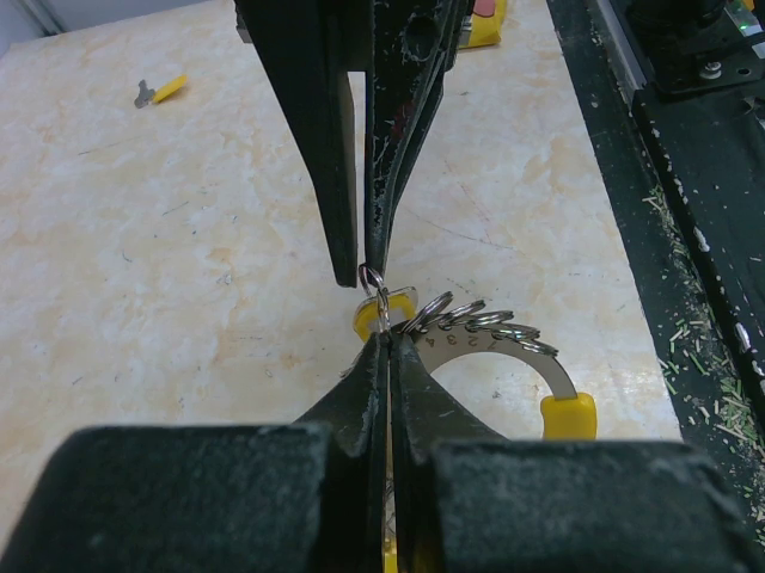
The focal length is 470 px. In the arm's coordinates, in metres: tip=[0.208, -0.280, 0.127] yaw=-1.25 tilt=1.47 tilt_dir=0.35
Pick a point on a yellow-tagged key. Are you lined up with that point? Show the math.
Yellow-tagged key: pixel (402, 301)
Going straight down, the gripper lands at: (453, 444)
Error right in the image ≈ 0.002 m
Error up in the image ≈ 0.019 m
Image right, in the arm's axes = (cos(yaw), sin(yaw)) = (cos(-1.25), sin(-1.25)) = (0.315, -0.949)
Image up, in the arm's axes = (-sin(yaw), cos(yaw)) = (0.949, 0.315)
Move = error right * image right + error up * image up = 0.002 * (0.315, -0.949) + 0.019 * (0.949, 0.315) = (0.019, 0.004) m
New position = tip + move = (0.208, -0.280) + (0.019, 0.004) = (0.227, -0.276) m
Length of the move = sqrt(0.019^2 + 0.004^2) = 0.019 m
Lined up (within 0.02 m)? 0.019 < 0.02, so yes
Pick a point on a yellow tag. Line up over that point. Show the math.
Yellow tag: pixel (569, 418)
Going straight down, the gripper lands at: (453, 444)
Error right in the image ≈ 0.051 m
Error up in the image ≈ -0.017 m (measured in the arm's xy plane; from this camera angle, the point appears above the landing spot)
Image right, in the arm's axes = (cos(yaw), sin(yaw)) = (cos(-1.25), sin(-1.25)) = (0.315, -0.949)
Image up, in the arm's axes = (-sin(yaw), cos(yaw)) = (0.949, 0.315)
Move = error right * image right + error up * image up = 0.051 * (0.315, -0.949) + (-0.017) * (0.949, 0.315) = (0.000, -0.054) m
New position = tip + move = (0.208, -0.280) + (0.000, -0.054) = (0.208, -0.334) m
Length of the move = sqrt(0.000^2 + (-0.054)^2) = 0.054 m
Lined up before moving (within 0.02 m)? 0.054 >= 0.02, so no
